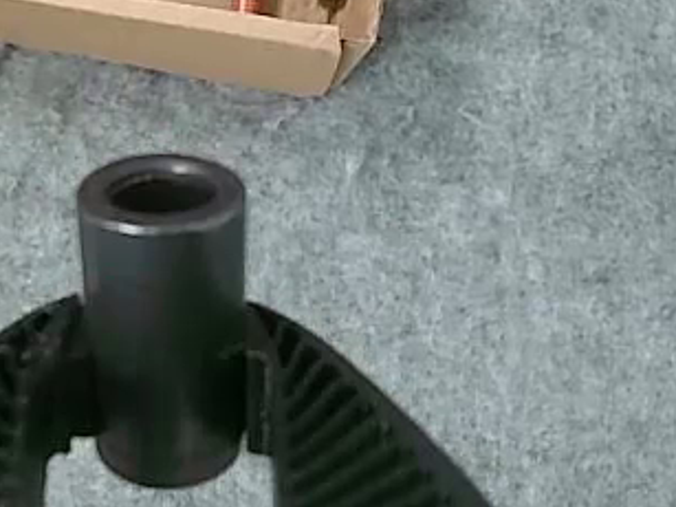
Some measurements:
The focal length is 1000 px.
Q: Say the depth of the black sleeve near [166, 243]. Give it in millimeters.
A: approx. 116 mm
Q: Does the spot at [448, 292] or the spot at [115, 397] sit farther from the camera?
A: the spot at [448, 292]
Q: the spot at [670, 3] further than 200 mm from cam
True or false?
A: true
Q: Depth of the spot at [293, 228] from the viewer? Give it in millimeters.
A: approx. 312 mm
Q: the spot at [536, 51] further than 140 mm from cam
True or false?
A: true
Q: Can you tell how far the spot at [628, 402] is from the camera? Give it in millimeters.
A: approx. 320 mm
Q: depth of the spot at [448, 137]
Give it in millimeters.
A: approx. 318 mm
